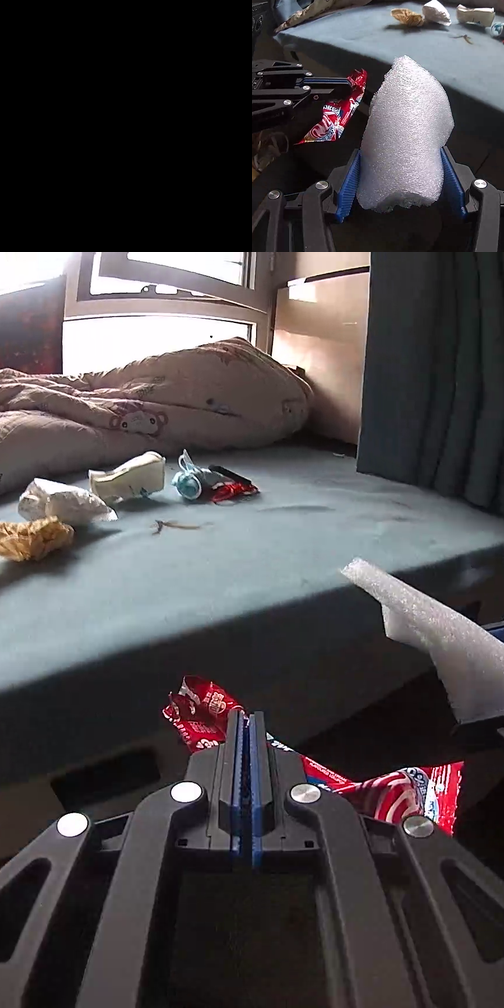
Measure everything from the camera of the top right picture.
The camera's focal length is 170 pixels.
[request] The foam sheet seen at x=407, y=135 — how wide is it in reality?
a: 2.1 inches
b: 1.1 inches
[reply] a
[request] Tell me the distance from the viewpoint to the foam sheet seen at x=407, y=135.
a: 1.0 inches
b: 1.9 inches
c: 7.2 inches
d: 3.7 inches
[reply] d
